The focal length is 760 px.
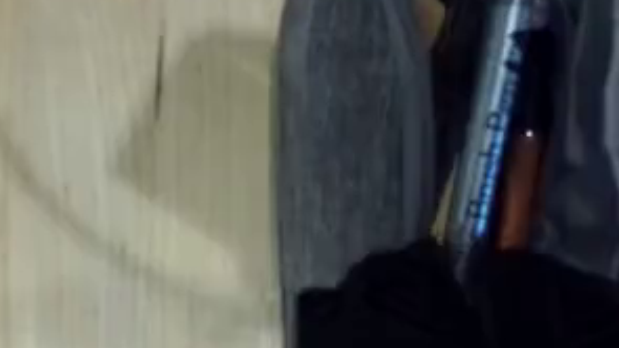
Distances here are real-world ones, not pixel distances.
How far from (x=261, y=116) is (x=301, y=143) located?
5.1 cm

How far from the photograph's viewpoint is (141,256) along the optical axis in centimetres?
29.7

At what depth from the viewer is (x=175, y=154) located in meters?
0.287

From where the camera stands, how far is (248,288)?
11.81 inches

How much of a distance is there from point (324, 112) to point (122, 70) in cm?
9.1

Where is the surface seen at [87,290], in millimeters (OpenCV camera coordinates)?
(-89, 47, 301)

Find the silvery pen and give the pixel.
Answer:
(496, 91)

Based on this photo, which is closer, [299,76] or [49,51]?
[299,76]

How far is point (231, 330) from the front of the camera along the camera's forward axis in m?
0.304

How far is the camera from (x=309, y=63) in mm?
231

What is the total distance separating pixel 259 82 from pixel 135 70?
46mm

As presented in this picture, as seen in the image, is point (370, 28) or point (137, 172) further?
point (137, 172)

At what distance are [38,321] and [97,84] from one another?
0.101 meters

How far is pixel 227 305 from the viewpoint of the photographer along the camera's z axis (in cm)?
30.2

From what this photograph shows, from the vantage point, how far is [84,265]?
0.977 feet

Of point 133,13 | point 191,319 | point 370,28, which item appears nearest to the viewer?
point 370,28

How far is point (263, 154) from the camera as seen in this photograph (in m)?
0.287

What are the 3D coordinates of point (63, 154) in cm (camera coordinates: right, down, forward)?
(-9.3, -0.8, 28.7)

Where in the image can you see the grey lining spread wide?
[347,133]
